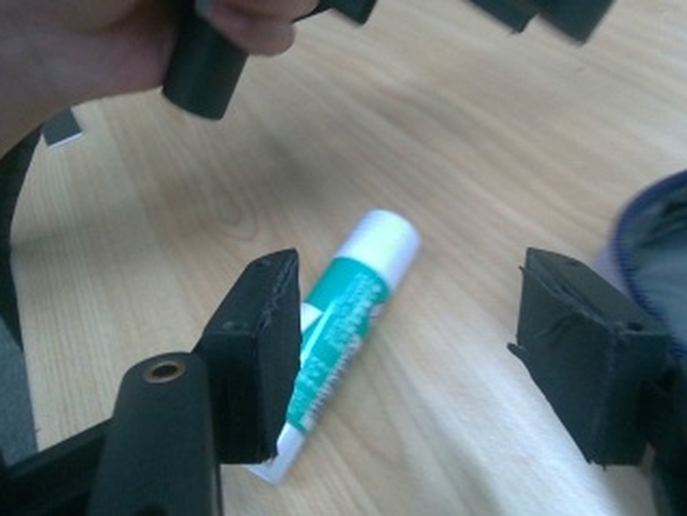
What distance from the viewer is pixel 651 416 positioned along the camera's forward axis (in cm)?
6.6

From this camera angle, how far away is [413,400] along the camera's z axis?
151 millimetres

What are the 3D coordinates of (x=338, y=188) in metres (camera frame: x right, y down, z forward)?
(-0.002, -0.033, 0.222)

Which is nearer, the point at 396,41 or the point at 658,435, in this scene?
the point at 658,435

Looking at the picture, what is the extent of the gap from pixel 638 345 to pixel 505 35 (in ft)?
0.93

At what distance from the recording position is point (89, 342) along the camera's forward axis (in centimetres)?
18.6

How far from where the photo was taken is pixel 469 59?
11.07 inches

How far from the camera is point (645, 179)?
0.20 metres

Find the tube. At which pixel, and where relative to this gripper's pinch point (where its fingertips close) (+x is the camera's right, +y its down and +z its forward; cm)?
[346,323], offset (-1.4, 1.5, 3.8)

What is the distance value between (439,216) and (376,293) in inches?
2.41

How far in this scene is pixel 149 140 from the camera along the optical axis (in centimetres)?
27.2

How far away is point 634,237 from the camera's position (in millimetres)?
143

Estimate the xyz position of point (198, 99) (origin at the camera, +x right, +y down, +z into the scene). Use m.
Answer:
(-0.053, -0.059, 0.176)

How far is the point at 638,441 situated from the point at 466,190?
0.497ft

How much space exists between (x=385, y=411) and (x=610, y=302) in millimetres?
92

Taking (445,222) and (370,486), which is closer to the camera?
(370,486)

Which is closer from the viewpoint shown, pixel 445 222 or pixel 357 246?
pixel 357 246

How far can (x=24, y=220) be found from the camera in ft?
0.79
